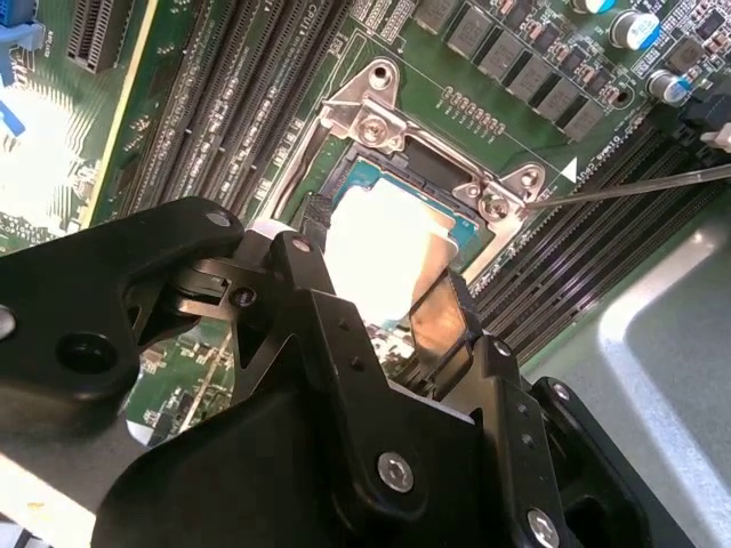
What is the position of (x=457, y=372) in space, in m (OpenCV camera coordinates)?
(0.025, 0.027, 0.121)

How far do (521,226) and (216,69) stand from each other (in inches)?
4.10

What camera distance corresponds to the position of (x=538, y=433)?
0.092 metres

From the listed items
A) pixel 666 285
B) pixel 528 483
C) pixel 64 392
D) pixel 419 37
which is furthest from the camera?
pixel 666 285

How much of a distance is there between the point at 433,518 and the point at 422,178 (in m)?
0.098

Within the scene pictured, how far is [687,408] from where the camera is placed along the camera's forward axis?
136 millimetres

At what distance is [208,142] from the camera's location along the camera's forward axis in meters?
0.132

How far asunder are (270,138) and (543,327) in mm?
122

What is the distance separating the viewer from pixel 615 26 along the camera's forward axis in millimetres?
116

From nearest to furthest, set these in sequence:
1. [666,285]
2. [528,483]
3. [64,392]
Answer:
[64,392] < [528,483] < [666,285]

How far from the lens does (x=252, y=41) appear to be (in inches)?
4.61

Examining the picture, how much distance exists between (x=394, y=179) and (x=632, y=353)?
0.347ft

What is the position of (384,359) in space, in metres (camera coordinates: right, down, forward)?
(0.008, 0.034, 0.181)

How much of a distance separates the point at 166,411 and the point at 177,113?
140 millimetres

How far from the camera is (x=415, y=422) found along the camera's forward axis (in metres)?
0.084

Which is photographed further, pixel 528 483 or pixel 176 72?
pixel 176 72

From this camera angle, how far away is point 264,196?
0.470 ft

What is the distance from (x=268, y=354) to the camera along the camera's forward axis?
97mm

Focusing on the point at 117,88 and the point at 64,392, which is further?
the point at 117,88

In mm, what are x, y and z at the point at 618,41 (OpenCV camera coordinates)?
(66, -60, 116)

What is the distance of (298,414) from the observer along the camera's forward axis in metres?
0.073

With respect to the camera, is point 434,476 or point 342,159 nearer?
point 434,476

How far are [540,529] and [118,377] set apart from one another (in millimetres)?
67
